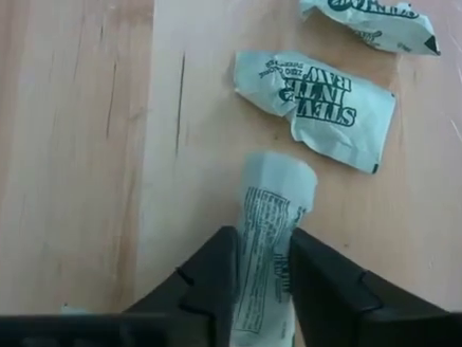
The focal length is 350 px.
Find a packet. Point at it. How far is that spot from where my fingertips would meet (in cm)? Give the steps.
Where the fingertips would meet: pixel (269, 247), depth ~ 10.9 cm
Packet: pixel (337, 109), depth ~ 11.4 cm
Ahead = object depth - fingertip depth = 11.4 - 10.9 = 0.5 cm
Right of the fingertips ~ 2.3 cm
Down from the fingertips ~ -4.4 cm
Total distance = sqrt(ahead**2 + right**2 + down**2) = sqrt(0.5**2 + 2.3**2 + (-4.4)**2) = 5.0 cm
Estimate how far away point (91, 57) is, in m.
0.117
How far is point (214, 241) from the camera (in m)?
0.094
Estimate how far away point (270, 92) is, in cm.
11.4
